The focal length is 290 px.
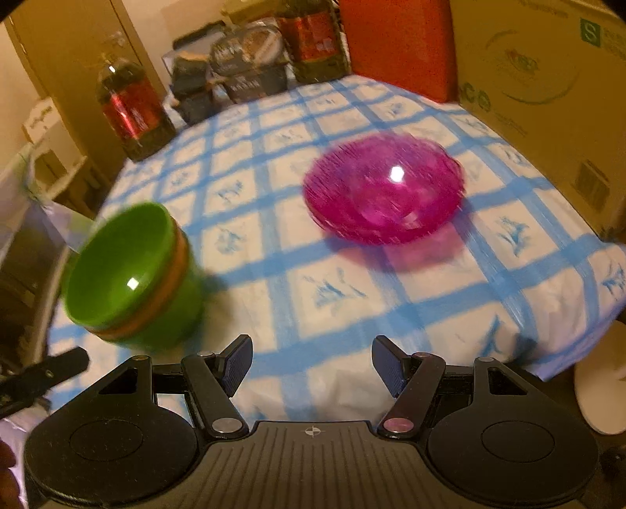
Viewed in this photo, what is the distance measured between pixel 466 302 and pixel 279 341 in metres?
0.18

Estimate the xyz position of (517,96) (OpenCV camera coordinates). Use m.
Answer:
(0.305, -0.258, 0.294)

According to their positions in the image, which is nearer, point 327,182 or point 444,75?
point 327,182

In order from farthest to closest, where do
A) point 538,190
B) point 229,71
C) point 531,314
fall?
1. point 229,71
2. point 538,190
3. point 531,314

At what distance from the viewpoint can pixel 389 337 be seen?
248mm

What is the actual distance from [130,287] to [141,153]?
528 mm

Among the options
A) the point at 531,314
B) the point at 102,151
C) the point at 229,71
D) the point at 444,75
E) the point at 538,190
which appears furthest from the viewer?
the point at 102,151

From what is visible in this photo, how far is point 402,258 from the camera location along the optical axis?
0.967 feet

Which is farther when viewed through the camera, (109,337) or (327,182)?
(327,182)

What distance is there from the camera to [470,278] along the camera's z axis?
0.26 metres

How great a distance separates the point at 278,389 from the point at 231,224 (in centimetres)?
24.1

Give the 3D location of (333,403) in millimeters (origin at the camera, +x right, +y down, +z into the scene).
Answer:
(18, 111, 228)

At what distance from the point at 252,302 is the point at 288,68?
2.572 ft

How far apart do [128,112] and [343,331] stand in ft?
2.41

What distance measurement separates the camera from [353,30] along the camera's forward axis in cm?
53.8

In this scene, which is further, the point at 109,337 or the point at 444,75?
the point at 444,75

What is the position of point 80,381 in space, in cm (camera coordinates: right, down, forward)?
(-32.5, 15.7, 29.4)

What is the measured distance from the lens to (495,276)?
0.832 ft

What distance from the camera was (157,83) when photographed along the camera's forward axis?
4.956 feet

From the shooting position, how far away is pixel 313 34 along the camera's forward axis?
55.8cm

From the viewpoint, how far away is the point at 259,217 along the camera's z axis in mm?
388

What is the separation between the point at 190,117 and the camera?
67.9cm

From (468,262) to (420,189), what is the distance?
11.2 cm
